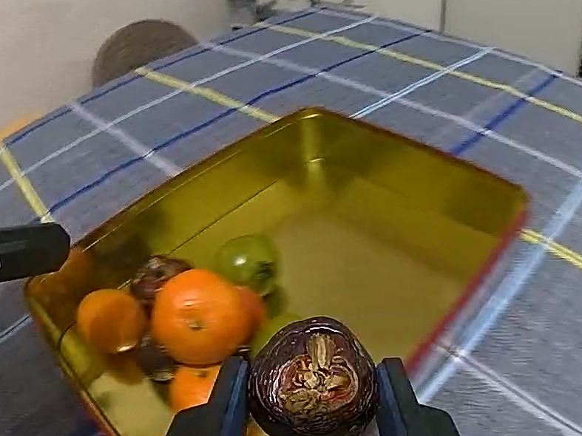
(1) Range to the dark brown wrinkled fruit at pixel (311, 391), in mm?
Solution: 107 millimetres.
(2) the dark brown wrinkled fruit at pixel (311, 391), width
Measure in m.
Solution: 0.03 metres.
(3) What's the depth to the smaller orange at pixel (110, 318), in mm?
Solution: 218 millimetres.
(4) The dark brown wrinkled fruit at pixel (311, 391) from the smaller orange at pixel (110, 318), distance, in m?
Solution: 0.15 metres.
